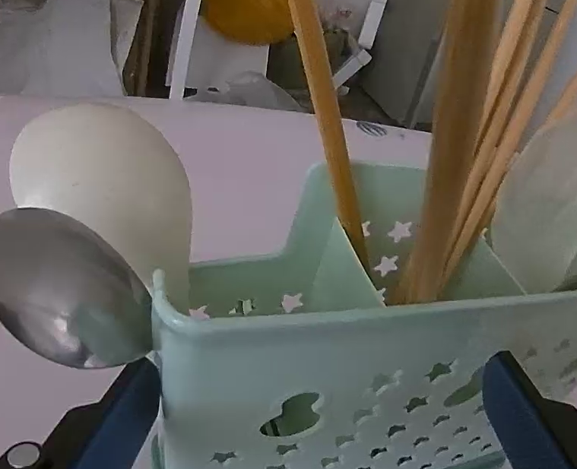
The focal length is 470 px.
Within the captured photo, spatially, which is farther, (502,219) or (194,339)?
(502,219)

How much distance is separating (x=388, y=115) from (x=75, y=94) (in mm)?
1356

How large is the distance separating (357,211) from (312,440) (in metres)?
0.07

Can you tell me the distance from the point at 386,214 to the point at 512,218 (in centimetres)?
4.6

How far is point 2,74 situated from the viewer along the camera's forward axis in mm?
1124

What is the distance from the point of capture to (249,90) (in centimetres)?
136.0

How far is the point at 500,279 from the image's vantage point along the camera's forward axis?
154mm

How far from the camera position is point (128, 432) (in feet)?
0.30

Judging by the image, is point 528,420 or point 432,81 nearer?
point 528,420

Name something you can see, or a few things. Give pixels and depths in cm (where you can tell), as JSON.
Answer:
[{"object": "white spoon", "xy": [102, 173]}, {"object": "translucent spoon", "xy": [546, 204]}, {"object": "steel spoon", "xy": [56, 287], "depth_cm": 9.1}, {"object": "mint green utensil caddy", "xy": [322, 356], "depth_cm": 9.5}]

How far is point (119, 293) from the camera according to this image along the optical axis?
3.93 inches

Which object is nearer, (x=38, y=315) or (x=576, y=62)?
(x=38, y=315)

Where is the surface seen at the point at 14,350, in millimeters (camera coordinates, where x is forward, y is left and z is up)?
(209, 145, -60)

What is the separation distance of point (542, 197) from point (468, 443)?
103 millimetres

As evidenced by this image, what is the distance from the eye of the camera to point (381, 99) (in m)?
2.11

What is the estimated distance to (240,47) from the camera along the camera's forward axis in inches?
65.54

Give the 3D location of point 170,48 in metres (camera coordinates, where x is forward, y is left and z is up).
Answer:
(1.612, 0.448, 0.693)

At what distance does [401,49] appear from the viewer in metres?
1.95
